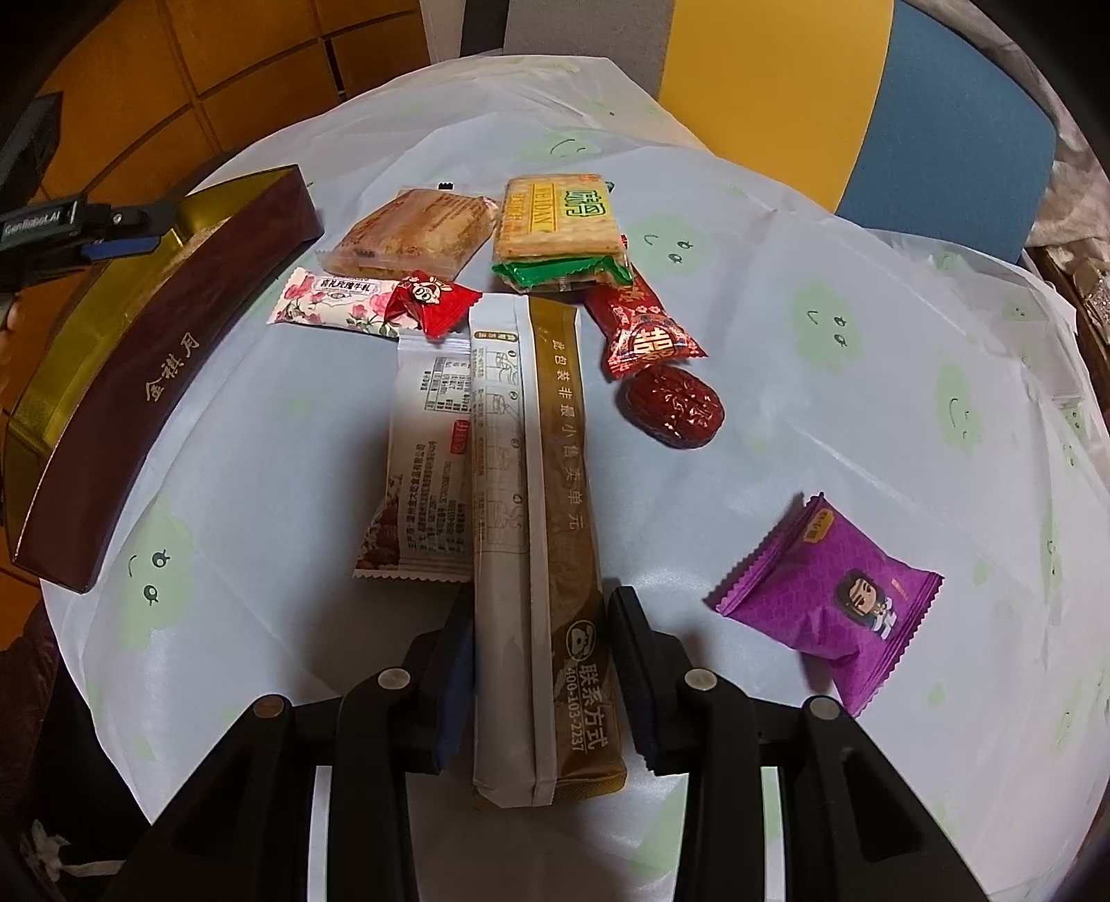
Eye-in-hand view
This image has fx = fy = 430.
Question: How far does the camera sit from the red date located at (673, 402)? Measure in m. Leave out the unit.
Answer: 0.132

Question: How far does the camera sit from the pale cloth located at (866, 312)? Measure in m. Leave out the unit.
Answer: 0.174

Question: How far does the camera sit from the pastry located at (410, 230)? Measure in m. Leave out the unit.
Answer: 0.162

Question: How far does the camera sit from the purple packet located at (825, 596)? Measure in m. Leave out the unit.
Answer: 0.100

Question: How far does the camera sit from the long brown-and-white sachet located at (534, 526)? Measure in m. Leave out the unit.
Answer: 0.115

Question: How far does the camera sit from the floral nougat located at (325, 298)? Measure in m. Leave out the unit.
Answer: 0.157

